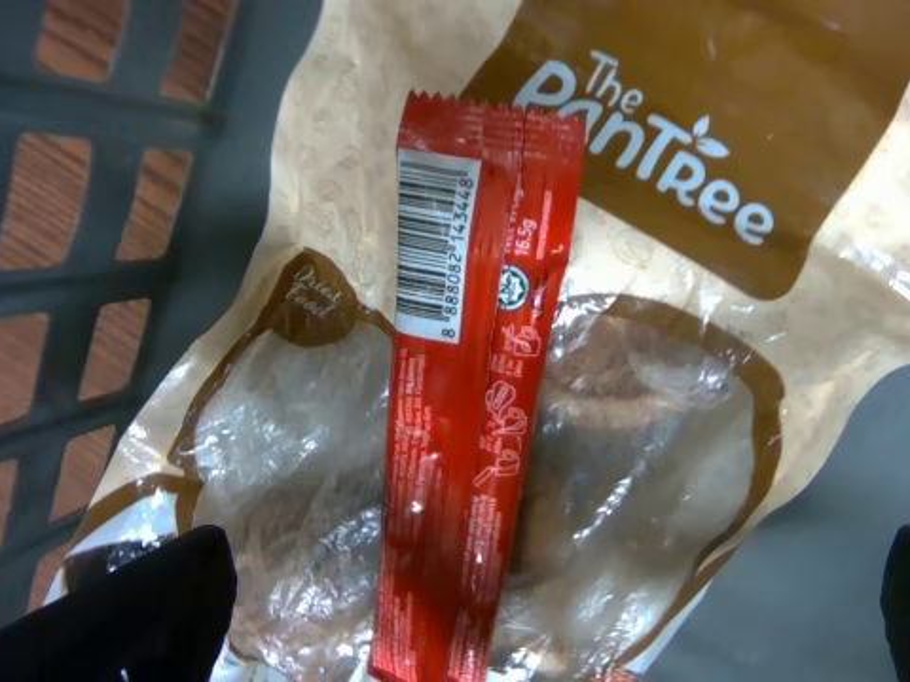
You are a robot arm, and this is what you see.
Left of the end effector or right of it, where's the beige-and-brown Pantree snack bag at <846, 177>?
Right.

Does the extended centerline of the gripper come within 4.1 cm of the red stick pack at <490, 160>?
no

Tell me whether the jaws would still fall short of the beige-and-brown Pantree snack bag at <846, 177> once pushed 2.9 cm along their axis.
yes

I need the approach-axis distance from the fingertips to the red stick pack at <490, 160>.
0.036 m more.

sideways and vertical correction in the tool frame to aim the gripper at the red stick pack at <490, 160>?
To center the red stick pack at <490, 160> on the tool axis, the gripper moves 0.009 m to the left and 0.054 m up.

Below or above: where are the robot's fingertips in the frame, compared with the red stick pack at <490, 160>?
In the frame, the robot's fingertips are below the red stick pack at <490, 160>.

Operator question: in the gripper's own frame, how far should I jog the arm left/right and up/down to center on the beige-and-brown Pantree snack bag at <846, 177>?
It's 0.055 m to the right and 0.050 m up.

